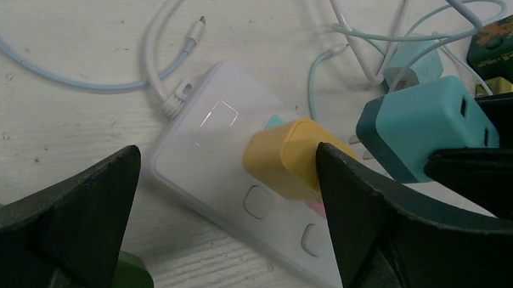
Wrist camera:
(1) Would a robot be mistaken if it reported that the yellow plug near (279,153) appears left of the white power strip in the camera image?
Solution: Yes
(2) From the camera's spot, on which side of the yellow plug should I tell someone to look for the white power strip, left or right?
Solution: Left
